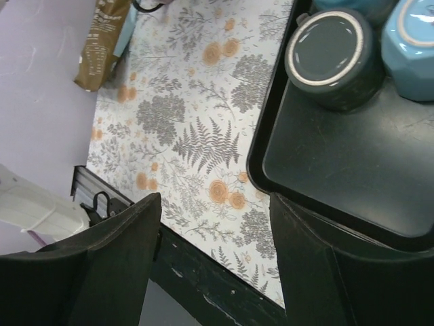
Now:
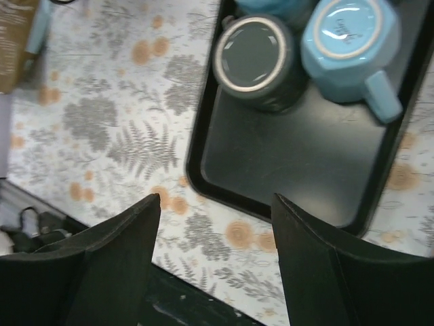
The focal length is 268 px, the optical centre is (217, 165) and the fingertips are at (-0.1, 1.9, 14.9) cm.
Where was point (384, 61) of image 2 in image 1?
out of view
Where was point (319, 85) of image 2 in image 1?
[398, 81]
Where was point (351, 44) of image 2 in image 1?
out of view
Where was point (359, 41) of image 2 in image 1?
out of view
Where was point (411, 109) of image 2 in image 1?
out of view
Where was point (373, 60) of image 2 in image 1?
out of view
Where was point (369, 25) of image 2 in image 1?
out of view
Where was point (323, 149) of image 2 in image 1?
[397, 151]
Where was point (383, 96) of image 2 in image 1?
out of view
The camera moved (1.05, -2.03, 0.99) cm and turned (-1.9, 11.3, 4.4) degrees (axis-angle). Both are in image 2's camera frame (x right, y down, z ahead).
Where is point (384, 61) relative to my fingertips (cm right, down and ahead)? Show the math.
Match in image 1: out of view, so can't triangulate
Estimated depth ≈ 20.6 cm
Right of the camera ≈ 13.1 cm
Down from the camera ≈ -8.2 cm
From the fingertips = (right, down, depth) - fingertips = (13.1, -8.2, 20.6) - (-0.1, 1.9, 14.9) = (13.2, -10.1, 5.7) cm
Between the fingers? no
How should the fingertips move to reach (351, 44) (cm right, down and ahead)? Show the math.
Match in image 1: out of view, so can't triangulate
Estimated depth ≈ 19.8 cm
Right of the camera ≈ 10.1 cm
Down from the camera ≈ -9.1 cm
From the fingertips = (right, down, depth) - fingertips = (10.1, -9.1, 19.8) - (-0.1, 1.9, 14.9) = (10.2, -11.0, 4.9) cm
Between the fingers? no
